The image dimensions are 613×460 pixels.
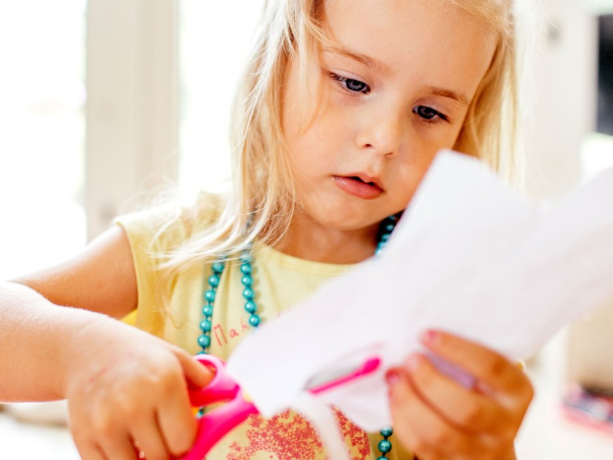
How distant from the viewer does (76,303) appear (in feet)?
1.81

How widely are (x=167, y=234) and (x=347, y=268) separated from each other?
17 centimetres

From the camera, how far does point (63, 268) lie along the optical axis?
555mm

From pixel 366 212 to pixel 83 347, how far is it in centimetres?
27

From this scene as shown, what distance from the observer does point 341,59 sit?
21.0 inches

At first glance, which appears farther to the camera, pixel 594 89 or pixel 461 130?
pixel 594 89

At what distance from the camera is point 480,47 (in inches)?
21.5

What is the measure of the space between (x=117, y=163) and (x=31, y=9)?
390 millimetres

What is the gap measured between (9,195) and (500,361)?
1.30 metres

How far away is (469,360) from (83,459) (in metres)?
0.22

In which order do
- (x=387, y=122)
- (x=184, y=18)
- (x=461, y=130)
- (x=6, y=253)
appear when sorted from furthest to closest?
(x=6, y=253)
(x=184, y=18)
(x=461, y=130)
(x=387, y=122)

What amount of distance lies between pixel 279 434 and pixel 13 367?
24 cm

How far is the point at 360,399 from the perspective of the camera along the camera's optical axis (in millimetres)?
355

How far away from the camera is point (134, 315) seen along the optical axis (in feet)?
2.05

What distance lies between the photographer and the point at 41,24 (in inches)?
50.0

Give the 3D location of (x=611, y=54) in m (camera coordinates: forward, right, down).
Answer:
(1.20, 0.51, -0.30)

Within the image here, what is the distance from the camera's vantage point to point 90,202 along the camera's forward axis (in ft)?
3.78

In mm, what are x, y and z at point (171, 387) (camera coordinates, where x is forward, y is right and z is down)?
(357, -70, 81)

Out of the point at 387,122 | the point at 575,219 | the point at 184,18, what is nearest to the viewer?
the point at 575,219

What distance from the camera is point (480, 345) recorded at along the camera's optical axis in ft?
1.08

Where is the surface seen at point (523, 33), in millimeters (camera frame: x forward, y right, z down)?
(657, 201, -182)

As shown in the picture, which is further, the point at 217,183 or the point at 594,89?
the point at 594,89
